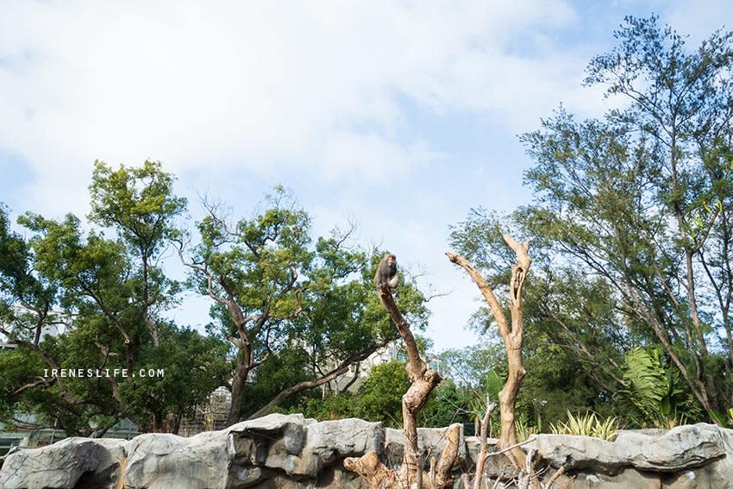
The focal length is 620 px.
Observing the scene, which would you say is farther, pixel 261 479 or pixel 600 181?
pixel 600 181

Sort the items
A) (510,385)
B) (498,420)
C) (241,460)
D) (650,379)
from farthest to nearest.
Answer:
(498,420) → (650,379) → (241,460) → (510,385)

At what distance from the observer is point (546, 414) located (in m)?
13.6

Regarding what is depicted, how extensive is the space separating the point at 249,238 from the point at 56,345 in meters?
4.94

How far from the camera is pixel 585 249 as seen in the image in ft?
42.0

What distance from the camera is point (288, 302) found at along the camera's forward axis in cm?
1418

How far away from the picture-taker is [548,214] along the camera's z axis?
13.4 metres

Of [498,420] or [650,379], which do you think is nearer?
[650,379]

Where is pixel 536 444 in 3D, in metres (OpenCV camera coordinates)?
(2.11, 2.48, 7.71)

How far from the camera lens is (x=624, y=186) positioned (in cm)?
1273

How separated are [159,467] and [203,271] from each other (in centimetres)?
851

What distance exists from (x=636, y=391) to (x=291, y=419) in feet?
22.7

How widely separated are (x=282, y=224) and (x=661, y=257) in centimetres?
876

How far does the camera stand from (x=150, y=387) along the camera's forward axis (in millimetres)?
12844

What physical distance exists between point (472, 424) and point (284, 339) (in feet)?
17.1

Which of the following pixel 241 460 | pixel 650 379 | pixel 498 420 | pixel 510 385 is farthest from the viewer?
pixel 498 420

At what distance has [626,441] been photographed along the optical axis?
8336mm

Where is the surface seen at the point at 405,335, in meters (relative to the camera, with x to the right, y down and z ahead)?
(0.28, 0.66, 4.49)

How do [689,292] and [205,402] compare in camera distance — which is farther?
[205,402]

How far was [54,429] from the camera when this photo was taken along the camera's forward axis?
1359 cm

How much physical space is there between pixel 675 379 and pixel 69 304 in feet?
41.4

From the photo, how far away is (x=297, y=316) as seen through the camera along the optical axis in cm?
1511

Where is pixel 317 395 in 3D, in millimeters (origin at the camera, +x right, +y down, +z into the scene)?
(-1271, 3937, 16219)
